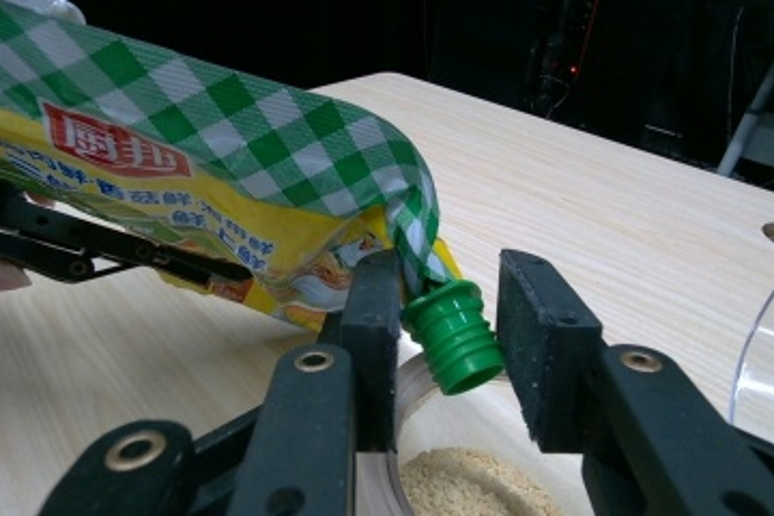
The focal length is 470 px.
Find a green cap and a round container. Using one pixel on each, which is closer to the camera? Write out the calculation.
Green cap: at (443, 321), depth ≈ 10.4 cm
Round container: at (469, 422), depth ≈ 23.0 cm
Compare the depths: 10.4 < 23.0
Answer: green cap
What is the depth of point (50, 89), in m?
0.112
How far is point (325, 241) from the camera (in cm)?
13.6
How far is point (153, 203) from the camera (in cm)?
13.9
